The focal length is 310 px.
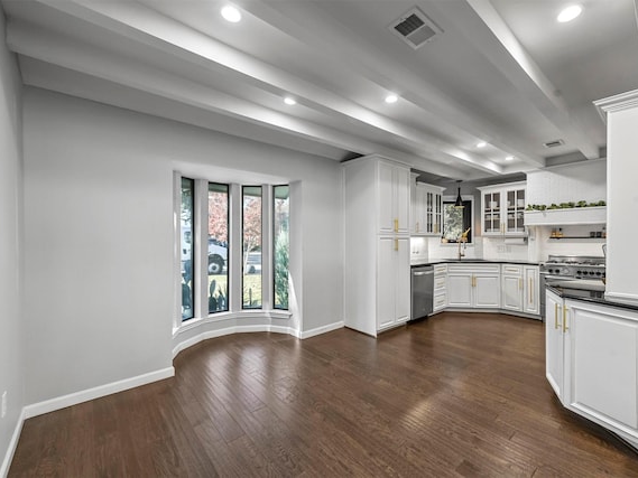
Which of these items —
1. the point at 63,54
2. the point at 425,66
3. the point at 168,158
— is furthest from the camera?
the point at 168,158

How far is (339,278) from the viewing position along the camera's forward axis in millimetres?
4751

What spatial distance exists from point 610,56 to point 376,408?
11.1ft

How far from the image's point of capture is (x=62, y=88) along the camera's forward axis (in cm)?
255

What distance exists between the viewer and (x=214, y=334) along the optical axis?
4.30 metres

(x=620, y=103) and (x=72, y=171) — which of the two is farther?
(x=72, y=171)

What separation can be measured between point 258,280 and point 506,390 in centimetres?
334

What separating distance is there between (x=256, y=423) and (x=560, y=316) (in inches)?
98.0

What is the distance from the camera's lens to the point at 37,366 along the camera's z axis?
2507 millimetres

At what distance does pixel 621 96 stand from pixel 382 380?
3.00 metres

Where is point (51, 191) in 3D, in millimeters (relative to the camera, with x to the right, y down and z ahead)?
(-2187, -385, 2574)

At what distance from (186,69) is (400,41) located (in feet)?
5.35

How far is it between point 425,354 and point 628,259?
83.7 inches

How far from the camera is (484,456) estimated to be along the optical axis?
192 centimetres

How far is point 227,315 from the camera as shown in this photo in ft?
14.5

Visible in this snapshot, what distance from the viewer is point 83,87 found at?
8.44 ft

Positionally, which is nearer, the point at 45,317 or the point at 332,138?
the point at 45,317

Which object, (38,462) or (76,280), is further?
(76,280)

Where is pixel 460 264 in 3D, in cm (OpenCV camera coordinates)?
(266, 49, 572)

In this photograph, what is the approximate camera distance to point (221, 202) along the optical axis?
14.6ft

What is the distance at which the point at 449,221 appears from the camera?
21.2 ft

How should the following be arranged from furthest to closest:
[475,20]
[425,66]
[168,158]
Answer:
[168,158], [425,66], [475,20]

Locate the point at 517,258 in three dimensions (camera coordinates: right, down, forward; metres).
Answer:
(3.82, 0.37, 5.82)
